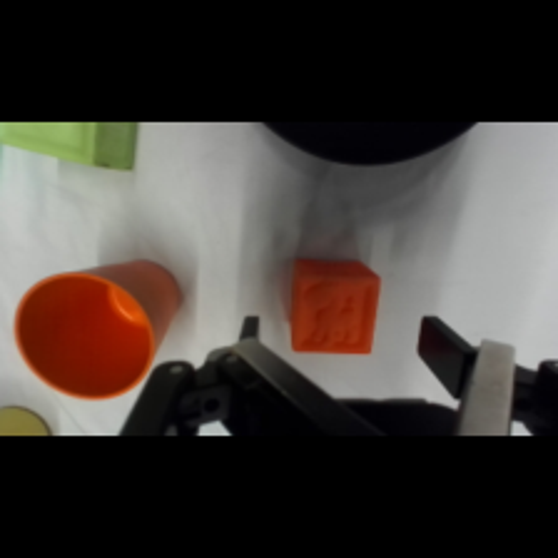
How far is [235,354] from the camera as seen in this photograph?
0.11 metres

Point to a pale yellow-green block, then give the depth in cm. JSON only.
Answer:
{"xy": [103, 143], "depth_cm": 17.8}

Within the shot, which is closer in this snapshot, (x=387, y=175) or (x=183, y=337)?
(x=387, y=175)

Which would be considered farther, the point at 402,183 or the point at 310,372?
the point at 310,372

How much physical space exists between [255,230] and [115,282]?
0.10m

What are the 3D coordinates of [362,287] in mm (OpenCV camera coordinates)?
(50, 3, 185)

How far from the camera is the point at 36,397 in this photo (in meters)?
0.27

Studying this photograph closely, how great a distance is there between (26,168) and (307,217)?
208 millimetres

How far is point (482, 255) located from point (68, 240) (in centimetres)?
32.1

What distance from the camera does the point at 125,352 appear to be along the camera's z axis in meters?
0.22

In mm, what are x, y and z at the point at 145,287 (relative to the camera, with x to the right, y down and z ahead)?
(-82, 3, 185)

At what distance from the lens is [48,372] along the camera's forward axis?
18.0 centimetres

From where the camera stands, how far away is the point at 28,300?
16.4 cm

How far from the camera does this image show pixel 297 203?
225 mm

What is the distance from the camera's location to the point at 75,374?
18.9 cm

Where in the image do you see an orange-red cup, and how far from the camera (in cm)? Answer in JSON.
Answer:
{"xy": [90, 330], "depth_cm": 21.8}

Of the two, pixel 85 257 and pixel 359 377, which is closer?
pixel 85 257

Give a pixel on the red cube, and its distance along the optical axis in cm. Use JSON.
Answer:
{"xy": [335, 305], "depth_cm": 18.8}

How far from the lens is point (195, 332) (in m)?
0.25

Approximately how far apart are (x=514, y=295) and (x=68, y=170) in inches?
14.02
